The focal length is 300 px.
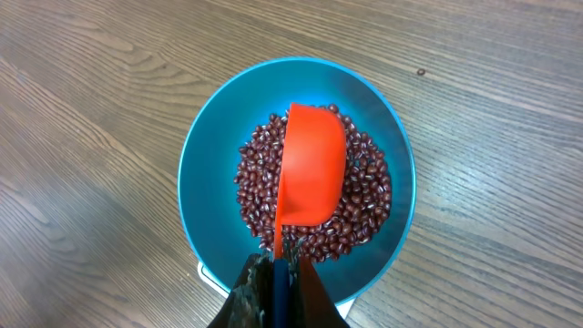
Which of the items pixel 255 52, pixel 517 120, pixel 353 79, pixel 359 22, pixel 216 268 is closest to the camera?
pixel 353 79

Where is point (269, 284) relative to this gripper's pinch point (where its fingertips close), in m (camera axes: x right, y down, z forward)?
(-0.005, -0.003, -0.018)

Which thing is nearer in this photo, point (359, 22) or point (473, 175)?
point (473, 175)

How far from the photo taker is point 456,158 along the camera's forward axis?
9.77 inches

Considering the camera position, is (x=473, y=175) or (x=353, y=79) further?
(x=473, y=175)

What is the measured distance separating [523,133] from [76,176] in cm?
52.6

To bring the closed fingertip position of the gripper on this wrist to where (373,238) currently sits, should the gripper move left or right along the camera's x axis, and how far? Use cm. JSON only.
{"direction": "right", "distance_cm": 6.2}

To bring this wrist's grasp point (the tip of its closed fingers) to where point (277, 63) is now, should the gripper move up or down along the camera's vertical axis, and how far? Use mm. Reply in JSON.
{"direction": "up", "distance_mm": 103}

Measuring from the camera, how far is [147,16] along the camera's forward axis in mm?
396

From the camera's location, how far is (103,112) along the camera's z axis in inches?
16.10

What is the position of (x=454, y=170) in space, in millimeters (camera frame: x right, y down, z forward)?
(139, 7, 248)

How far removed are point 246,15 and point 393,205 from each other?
26.7 centimetres

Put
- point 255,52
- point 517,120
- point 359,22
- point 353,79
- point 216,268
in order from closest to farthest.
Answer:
point 353,79 → point 216,268 → point 517,120 → point 359,22 → point 255,52

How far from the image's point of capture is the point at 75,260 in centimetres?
40.3

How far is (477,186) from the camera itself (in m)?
0.241

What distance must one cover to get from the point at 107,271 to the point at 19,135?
291 millimetres

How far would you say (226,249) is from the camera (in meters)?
0.232

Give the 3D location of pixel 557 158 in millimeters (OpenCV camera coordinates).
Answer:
(205, -4, 224)

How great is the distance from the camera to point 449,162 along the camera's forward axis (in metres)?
0.250

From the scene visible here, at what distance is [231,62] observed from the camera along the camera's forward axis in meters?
0.340

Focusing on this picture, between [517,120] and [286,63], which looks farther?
[517,120]

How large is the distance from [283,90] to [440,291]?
209 mm

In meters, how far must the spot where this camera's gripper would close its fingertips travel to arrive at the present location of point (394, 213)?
0.130

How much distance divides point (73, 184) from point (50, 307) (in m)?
0.175

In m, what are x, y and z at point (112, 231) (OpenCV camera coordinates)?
(-0.231, 0.090, 0.383)

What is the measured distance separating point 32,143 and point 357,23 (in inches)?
20.27

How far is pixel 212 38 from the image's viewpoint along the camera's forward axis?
0.353 m
